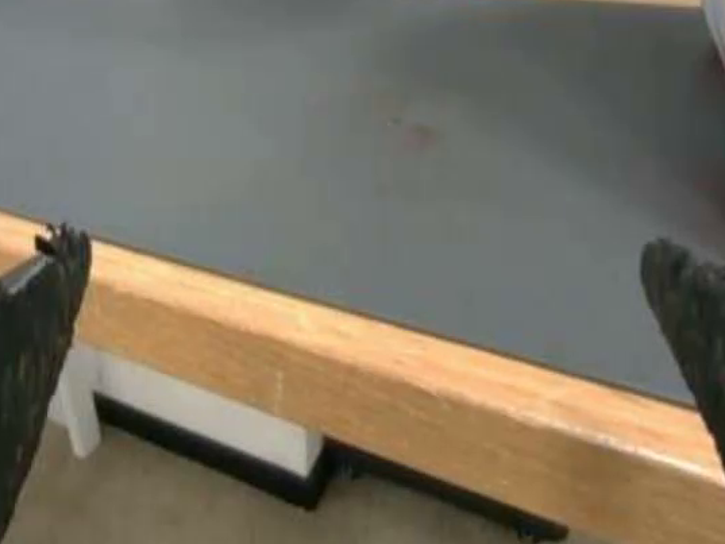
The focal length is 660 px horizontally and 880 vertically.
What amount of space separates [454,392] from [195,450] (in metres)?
1.191

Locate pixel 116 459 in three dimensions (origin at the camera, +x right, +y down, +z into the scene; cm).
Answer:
(-50.0, 28.8, 130.5)

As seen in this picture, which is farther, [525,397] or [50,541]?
[50,541]

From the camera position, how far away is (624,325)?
20.1cm

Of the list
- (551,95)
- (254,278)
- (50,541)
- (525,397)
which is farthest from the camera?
(50,541)

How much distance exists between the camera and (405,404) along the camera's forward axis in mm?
193

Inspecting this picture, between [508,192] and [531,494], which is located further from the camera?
[508,192]

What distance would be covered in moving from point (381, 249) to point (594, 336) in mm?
74

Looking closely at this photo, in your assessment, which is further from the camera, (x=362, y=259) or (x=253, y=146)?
(x=253, y=146)

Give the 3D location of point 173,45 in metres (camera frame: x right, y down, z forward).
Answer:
(-0.127, -0.114, 0.432)

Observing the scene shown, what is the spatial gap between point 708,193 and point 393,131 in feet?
0.433

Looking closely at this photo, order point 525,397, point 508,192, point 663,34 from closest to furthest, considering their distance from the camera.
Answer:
point 525,397 → point 508,192 → point 663,34

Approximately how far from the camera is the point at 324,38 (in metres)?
0.441

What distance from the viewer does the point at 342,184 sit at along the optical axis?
0.273 meters

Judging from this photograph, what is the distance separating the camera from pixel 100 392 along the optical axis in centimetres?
137.5

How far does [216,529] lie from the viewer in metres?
1.178

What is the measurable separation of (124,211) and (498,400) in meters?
0.158

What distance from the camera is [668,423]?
173 mm

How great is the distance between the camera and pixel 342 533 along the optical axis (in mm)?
1182

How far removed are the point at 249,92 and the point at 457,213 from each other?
0.512 ft

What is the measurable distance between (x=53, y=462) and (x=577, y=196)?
1289 millimetres

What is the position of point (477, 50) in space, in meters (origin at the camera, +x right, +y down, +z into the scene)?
(0.070, -0.103, 0.416)

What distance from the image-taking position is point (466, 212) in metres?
0.254
